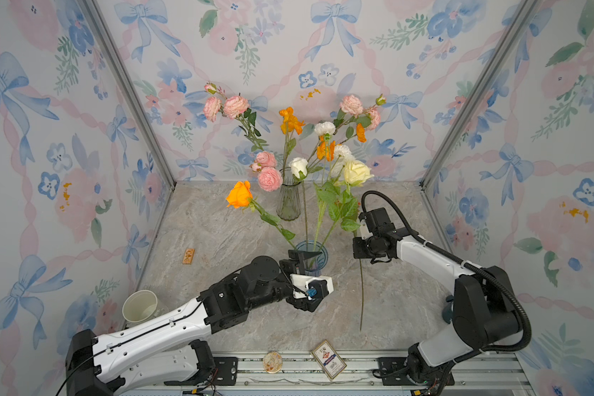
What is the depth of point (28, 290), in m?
0.551
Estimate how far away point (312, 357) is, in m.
0.784
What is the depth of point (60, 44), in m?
0.645
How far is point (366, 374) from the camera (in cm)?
77.1
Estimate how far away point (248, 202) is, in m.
0.647
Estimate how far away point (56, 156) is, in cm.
62.0
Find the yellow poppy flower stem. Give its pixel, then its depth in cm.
(290, 124), 86.3 cm
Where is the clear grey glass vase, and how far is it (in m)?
(288, 203), 1.027 m
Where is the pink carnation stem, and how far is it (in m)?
(270, 178), 0.776 m
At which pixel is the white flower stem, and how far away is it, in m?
(337, 155), 0.769 m
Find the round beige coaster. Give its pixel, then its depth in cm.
(273, 361), 77.5 cm
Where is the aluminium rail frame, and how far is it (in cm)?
(369, 380), 74.6 cm
